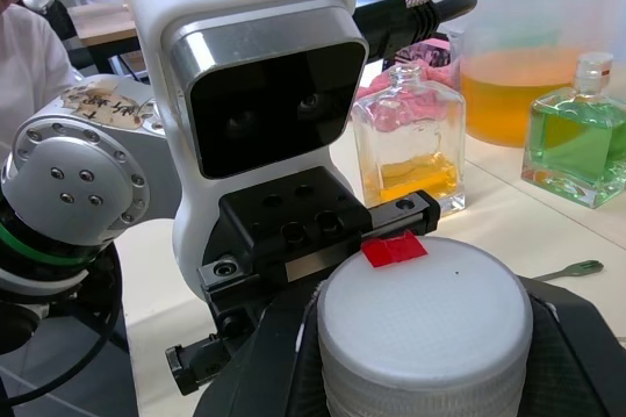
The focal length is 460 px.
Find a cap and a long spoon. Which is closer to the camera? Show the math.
Cap: at (426, 322), depth ≈ 7.5 cm
Long spoon: at (567, 271), depth ≈ 36.1 cm
Comparison: 7.5 < 36.1
Closer to the camera: cap
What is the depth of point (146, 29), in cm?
8.7
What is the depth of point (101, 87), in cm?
18.9
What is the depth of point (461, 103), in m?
0.386
